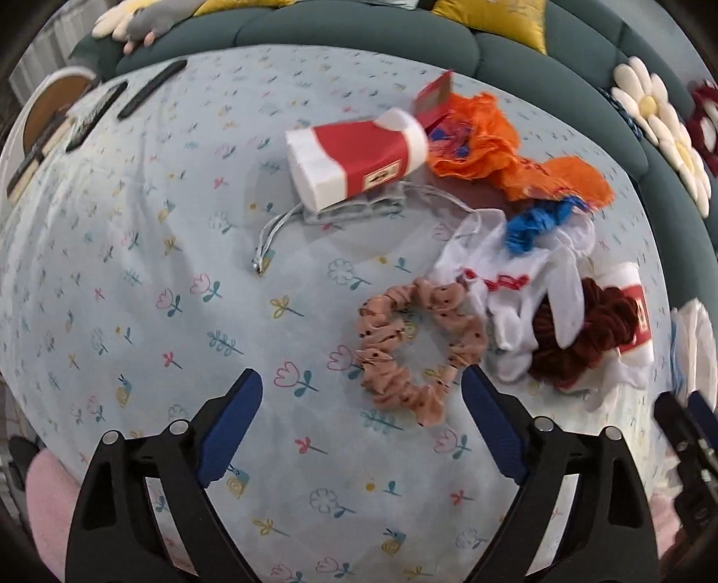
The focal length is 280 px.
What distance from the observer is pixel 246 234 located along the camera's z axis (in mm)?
169

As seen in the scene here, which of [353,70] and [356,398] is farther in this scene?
[353,70]

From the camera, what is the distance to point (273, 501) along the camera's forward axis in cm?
11.6

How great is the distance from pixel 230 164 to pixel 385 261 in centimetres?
14.8

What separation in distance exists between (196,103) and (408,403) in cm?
36.0

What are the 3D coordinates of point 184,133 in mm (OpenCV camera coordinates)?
(-177, -158, 203)

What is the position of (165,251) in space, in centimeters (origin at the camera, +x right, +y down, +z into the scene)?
(-13.8, -2.8, 16.0)

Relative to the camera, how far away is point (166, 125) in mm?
208

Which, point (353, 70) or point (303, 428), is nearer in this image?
point (303, 428)

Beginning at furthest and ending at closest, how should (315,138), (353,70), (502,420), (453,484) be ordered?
(353,70) → (315,138) → (453,484) → (502,420)

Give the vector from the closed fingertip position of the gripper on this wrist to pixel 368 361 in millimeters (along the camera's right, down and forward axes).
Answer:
(4, 0, 5)

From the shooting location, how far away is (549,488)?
4.1cm

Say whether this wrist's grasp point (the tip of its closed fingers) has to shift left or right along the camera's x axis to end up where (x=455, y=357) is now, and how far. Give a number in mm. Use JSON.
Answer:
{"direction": "right", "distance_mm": 51}

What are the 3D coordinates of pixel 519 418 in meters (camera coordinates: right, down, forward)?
(0.050, 0.040, 0.070)

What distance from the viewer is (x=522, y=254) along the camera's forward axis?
0.163 m

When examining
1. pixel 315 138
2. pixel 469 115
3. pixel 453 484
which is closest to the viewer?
pixel 453 484

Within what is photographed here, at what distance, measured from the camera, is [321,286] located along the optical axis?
0.162 m

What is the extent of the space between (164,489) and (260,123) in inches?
10.58

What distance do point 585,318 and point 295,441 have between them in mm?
180

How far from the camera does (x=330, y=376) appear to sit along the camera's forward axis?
14.4 centimetres

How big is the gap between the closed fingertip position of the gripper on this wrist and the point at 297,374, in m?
0.037

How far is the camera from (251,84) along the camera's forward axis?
0.236m

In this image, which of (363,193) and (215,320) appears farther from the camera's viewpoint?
(363,193)

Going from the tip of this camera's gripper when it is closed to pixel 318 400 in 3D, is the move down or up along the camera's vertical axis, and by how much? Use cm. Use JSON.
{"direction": "down", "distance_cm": 2.4}

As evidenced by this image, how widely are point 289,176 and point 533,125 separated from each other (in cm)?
31.8

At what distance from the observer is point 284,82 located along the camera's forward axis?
238 millimetres

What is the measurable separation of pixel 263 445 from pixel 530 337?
0.166 metres
